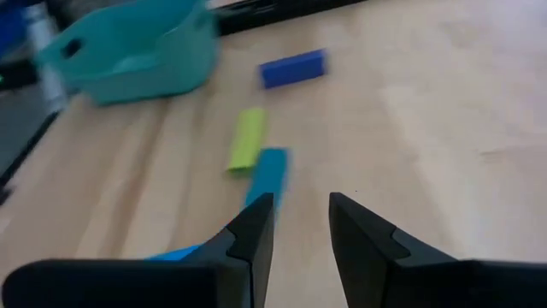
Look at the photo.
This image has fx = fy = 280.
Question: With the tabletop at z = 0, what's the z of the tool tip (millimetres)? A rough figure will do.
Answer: 87 millimetres

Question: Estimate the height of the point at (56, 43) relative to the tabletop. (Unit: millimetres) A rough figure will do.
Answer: 77 millimetres

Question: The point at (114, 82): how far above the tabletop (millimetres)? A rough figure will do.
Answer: 40 millimetres

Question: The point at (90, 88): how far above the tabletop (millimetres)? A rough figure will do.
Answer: 38 millimetres

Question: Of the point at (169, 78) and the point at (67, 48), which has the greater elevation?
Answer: The point at (67, 48)

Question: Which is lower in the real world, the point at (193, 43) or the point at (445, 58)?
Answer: The point at (445, 58)

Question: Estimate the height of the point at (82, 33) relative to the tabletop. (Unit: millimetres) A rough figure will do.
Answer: 70 millimetres

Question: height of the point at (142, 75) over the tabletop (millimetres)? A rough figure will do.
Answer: 41 millimetres

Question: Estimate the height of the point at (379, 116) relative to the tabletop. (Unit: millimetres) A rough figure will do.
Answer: 0 millimetres

